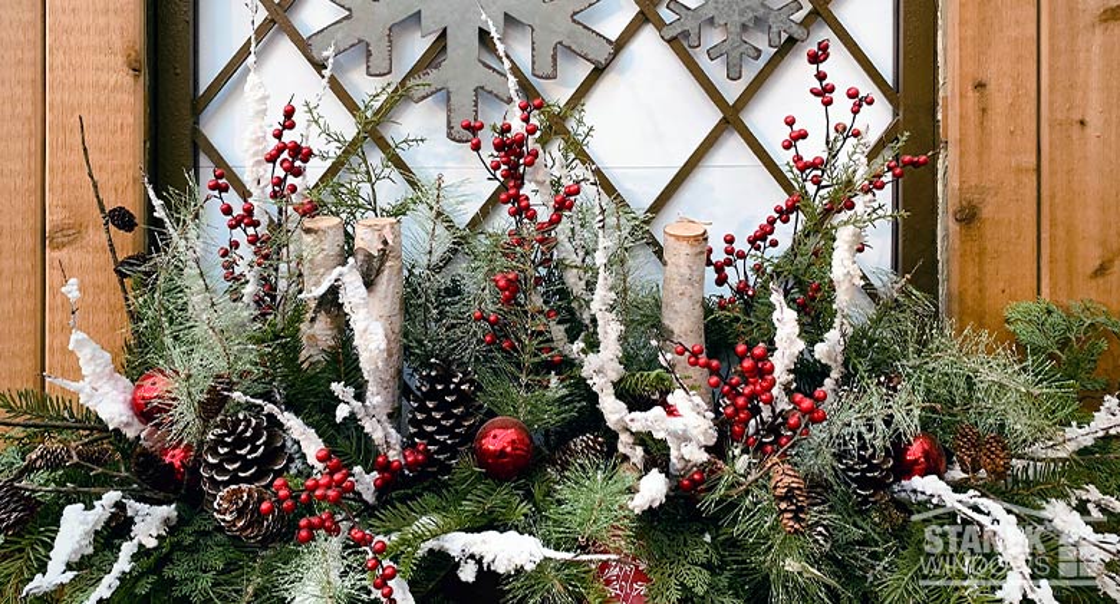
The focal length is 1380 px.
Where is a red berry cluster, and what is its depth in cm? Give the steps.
Position in the image: (526, 225)
Endpoints: (514, 349), (520, 102)
Size in pixels = √((520 − 514)² + (349 − 102)²) = 247 px
Real size ≈ 27.7 cm
Depth = focal length × real size ÷ size in pixels = 1380 × 27.7 ÷ 247 = 154.8 cm
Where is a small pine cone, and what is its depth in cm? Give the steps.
Position in the image: (442, 413)
Endpoints: (440, 472), (445, 362)
Size in pixels = √((445 − 440)² + (472 − 362)²) = 110 px
Real size ≈ 12.0 cm
Depth = focal length × real size ÷ size in pixels = 1380 × 12.0 ÷ 110 = 150.5 cm
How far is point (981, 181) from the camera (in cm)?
175.5
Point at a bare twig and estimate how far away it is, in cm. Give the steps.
Position in the image: (104, 218)
Endpoints: (78, 116), (132, 322)
Size in pixels = √((132 − 78)² + (322 − 116)²) = 213 px
Real size ≈ 24.6 cm
Depth = focal length × real size ÷ size in pixels = 1380 × 24.6 ÷ 213 = 159.4 cm
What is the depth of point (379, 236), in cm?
150.0
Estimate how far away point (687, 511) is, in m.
1.46
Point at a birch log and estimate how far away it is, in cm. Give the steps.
Position in the image: (384, 299)
Endpoints: (378, 218), (392, 406)
Size in pixels = √((392 − 378)² + (406 − 218)²) = 189 px
Real size ≈ 20.5 cm
Depth = focal length × real size ÷ size in pixels = 1380 × 20.5 ÷ 189 = 149.7 cm
